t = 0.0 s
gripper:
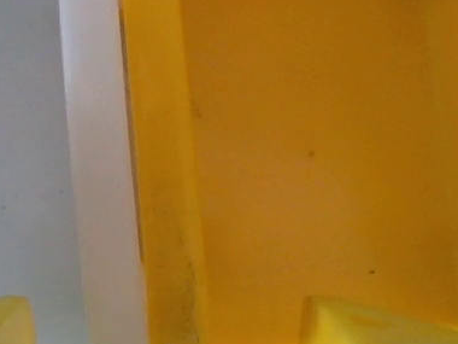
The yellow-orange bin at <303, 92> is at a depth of 16 centimetres.
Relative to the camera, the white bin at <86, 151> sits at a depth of 8 centimetres.
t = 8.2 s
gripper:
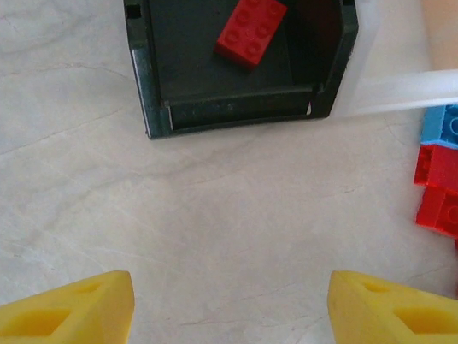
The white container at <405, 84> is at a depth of 22 centimetres.
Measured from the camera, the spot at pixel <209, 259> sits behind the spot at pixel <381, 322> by 18 centimetres.
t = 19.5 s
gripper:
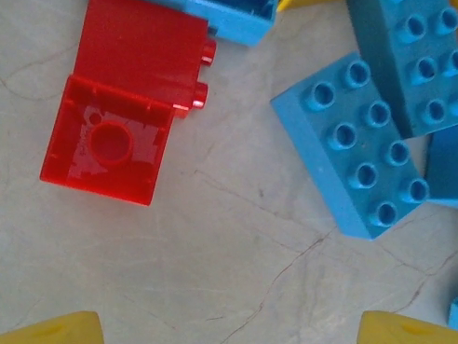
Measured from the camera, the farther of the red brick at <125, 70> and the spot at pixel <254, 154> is the spot at pixel <254, 154>.
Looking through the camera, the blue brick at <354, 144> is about 13 centimetres away.
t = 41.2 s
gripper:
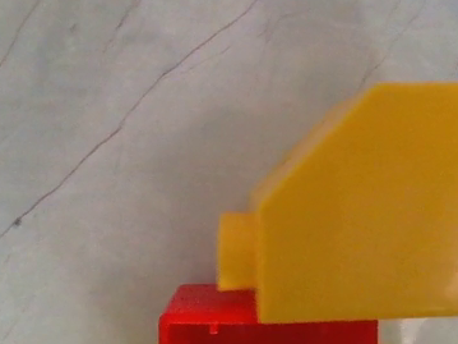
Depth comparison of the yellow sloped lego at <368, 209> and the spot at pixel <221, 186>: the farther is the spot at pixel <221, 186>.
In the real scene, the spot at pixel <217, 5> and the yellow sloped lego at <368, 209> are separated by 5 centimetres, point to point.
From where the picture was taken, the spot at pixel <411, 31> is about 10 centimetres away.
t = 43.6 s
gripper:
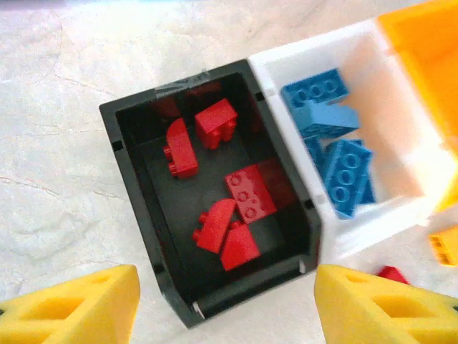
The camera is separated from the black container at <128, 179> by 19 centimetres.
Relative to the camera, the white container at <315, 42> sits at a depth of 23 centimetres.
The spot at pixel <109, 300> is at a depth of 7 centimetres.
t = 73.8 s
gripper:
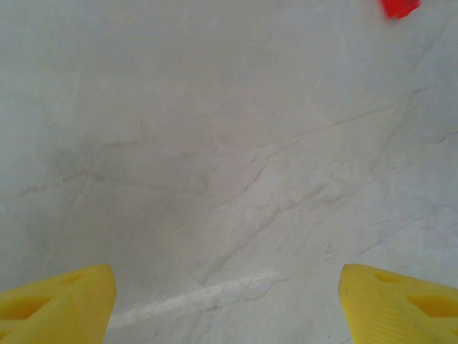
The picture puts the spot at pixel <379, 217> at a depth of 22 centimetres.
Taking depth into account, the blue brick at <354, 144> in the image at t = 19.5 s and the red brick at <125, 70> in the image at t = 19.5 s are 8 centimetres apart.
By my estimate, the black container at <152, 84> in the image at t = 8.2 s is 18 centimetres from the camera.
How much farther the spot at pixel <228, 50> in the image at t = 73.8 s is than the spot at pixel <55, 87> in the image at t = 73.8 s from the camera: 4 centimetres.
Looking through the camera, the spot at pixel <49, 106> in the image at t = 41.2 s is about 10 centimetres away.
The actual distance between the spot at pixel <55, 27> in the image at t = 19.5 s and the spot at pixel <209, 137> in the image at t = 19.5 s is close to 7 centimetres.
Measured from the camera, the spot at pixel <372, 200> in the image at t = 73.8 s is 21 centimetres away.
